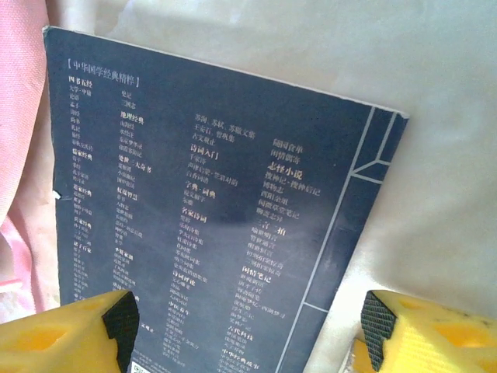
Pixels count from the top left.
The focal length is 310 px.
Operator: Which way, right or left, should the pink fabric at [23, 17] be pushed, as seen from the camera, to bring it to the middle of the picture?
Robot: right
Operator: Compared with the spot now at the image centre, does the pink fabric at [23, 17] slip out of the picture earlier or later when the camera turns right?
Robot: earlier
